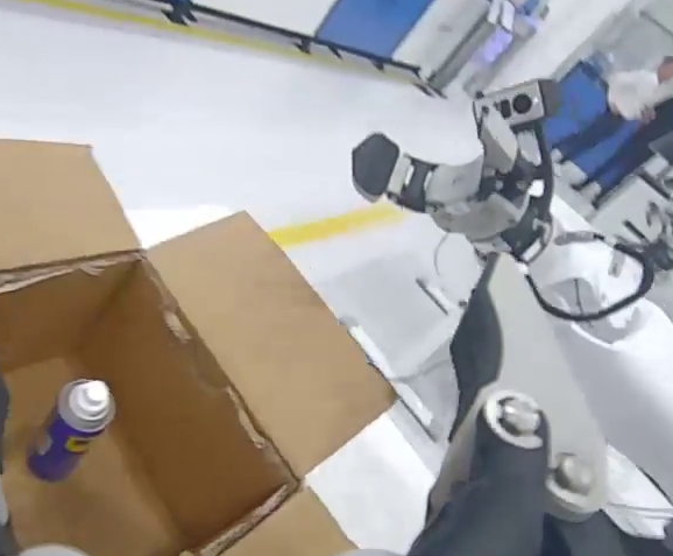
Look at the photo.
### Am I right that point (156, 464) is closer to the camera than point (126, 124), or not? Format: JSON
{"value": true}

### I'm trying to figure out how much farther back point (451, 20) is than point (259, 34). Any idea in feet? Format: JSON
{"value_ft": 4.6}

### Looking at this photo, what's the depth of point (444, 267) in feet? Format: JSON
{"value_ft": 9.8}

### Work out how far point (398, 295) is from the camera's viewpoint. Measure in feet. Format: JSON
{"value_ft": 8.1}

